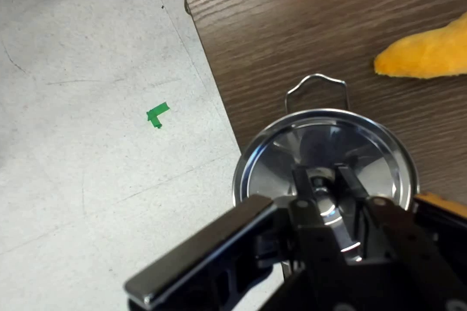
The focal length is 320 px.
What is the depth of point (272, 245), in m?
0.12
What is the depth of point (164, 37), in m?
0.88
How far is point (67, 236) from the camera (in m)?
1.07
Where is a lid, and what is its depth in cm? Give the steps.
Location: (319, 137)
Edge pixels: (241, 155), (411, 160)
Apparent size = sqrt((411 - 241)^2 + (160 - 155)^2) = 170 px
True size: about 9.7 cm
Distance from the camera = focal length * true size / apparent size = 320 * 9.7 / 170 = 18.3 cm
